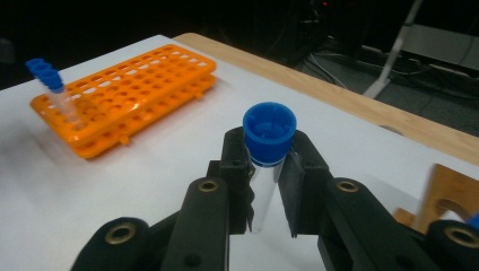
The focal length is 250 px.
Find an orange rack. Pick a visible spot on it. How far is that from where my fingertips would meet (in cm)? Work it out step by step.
Where the fingertips would meet: pixel (258, 153), depth ≈ 11.2 cm
Orange rack: pixel (127, 95), depth ≈ 33.5 cm
Ahead = object depth - fingertip depth = 33.5 - 11.2 = 22.3 cm
Right of the fingertips ≈ -16.2 cm
Down from the fingertips ≈ -6.4 cm
Total distance = sqrt(ahead^2 + right^2 + down^2) = sqrt(22.3^2 + (-16.2)^2 + (-6.4)^2) = 28.3 cm
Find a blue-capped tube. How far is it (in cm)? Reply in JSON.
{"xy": [270, 119], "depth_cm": 8.5}
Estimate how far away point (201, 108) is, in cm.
39.1
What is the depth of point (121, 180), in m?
0.291
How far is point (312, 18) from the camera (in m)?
1.722
